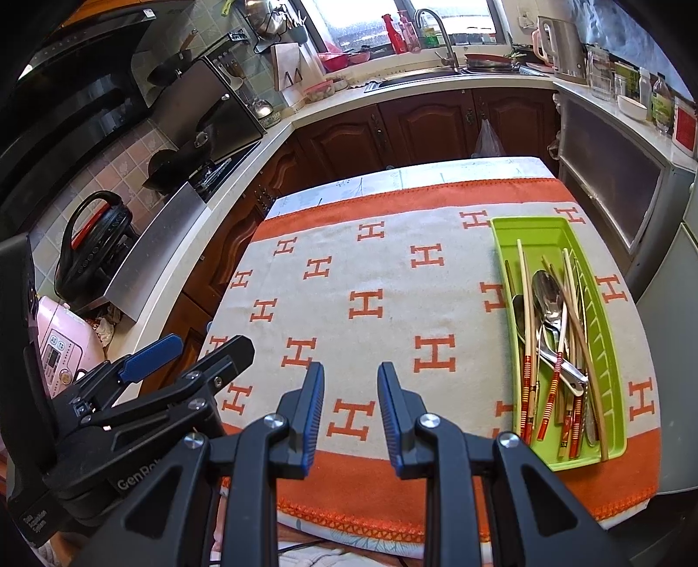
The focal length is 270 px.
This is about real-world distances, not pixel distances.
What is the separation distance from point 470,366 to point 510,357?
47mm

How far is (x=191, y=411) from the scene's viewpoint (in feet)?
0.253

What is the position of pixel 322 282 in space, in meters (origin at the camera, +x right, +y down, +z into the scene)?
(-0.041, -0.028, 0.408)

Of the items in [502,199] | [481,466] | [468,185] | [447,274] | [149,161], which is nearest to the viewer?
[481,466]

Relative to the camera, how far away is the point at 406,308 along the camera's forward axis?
1.079 ft

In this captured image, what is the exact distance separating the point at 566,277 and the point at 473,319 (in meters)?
0.131

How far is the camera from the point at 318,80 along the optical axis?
105.9 cm

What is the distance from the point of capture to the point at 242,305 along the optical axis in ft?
1.466

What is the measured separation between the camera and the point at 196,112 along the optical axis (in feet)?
2.392

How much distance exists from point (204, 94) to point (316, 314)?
38.54 inches

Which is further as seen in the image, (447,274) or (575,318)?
(447,274)

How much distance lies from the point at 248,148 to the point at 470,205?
0.814 meters

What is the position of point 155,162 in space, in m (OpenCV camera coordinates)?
(-0.824, -0.587, 0.796)

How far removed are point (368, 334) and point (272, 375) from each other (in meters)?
0.140

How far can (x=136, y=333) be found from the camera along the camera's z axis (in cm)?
37.7

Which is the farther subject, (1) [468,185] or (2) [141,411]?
(1) [468,185]

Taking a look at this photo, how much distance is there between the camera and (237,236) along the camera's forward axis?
645 mm

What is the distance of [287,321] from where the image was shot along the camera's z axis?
0.387 meters

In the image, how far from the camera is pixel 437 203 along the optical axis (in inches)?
16.63

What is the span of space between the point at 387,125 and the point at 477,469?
107.9 cm

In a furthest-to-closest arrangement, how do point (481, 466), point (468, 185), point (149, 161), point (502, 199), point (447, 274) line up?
point (149, 161) > point (468, 185) > point (502, 199) > point (447, 274) > point (481, 466)

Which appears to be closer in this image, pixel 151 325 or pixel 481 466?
pixel 481 466

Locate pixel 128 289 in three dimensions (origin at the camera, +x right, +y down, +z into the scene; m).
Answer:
(-0.430, -0.023, 0.388)
